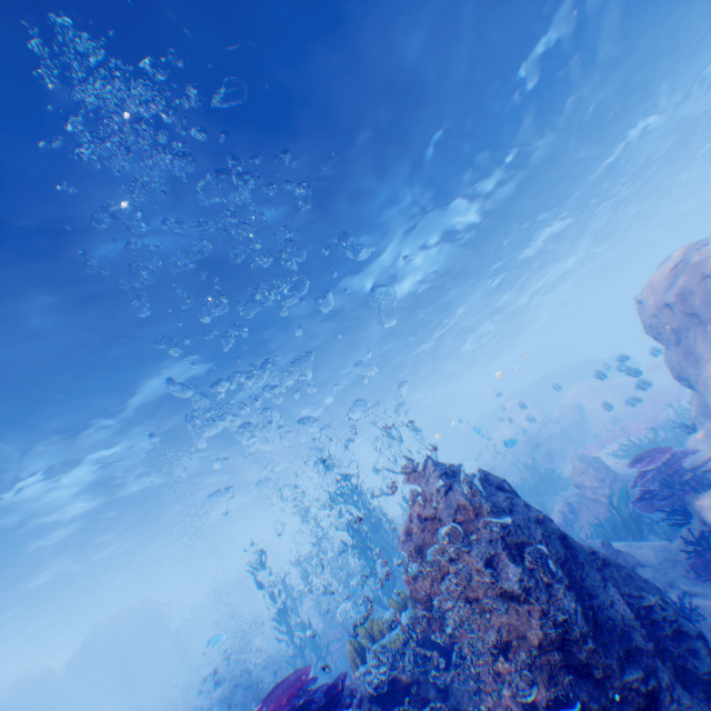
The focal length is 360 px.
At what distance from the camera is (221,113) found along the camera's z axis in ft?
24.8

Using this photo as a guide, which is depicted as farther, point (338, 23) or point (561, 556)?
point (338, 23)

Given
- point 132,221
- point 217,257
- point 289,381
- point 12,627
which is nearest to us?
point 132,221

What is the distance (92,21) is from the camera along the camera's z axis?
5562 mm

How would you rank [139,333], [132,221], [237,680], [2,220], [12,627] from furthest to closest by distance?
[12,627]
[237,680]
[139,333]
[132,221]
[2,220]

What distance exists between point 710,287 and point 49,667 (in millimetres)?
45676

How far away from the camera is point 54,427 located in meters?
12.5

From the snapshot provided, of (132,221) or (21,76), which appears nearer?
(21,76)

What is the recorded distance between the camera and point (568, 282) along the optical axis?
39500 millimetres

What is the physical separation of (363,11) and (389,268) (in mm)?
9490

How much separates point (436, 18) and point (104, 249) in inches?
378

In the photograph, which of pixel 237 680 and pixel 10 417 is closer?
pixel 10 417

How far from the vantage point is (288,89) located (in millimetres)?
7891

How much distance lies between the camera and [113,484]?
60.8 ft

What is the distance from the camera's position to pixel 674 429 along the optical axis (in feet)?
53.7

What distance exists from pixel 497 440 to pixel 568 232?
19.7 m

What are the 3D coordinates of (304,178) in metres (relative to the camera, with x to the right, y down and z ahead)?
(-1.42, -4.97, 9.97)

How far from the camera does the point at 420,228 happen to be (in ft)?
49.5

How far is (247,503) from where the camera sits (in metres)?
40.1

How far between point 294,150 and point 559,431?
25.1 m

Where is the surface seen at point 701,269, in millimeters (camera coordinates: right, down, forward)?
(8327, -2072, 8555)

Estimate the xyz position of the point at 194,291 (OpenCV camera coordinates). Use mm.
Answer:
(-5002, -1991, 11078)

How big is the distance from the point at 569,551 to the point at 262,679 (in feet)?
79.8
